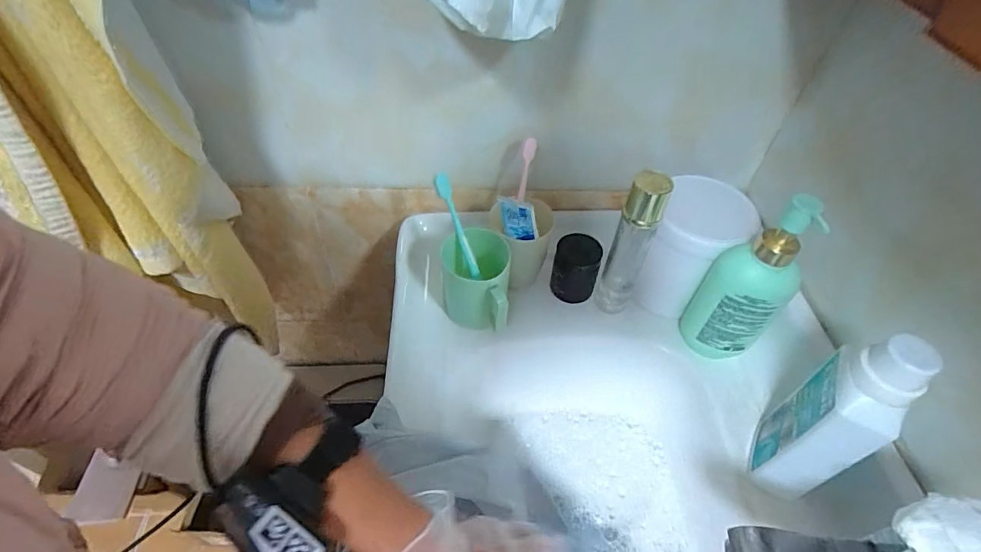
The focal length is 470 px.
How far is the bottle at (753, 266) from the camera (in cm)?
48.4
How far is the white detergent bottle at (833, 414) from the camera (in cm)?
39.9
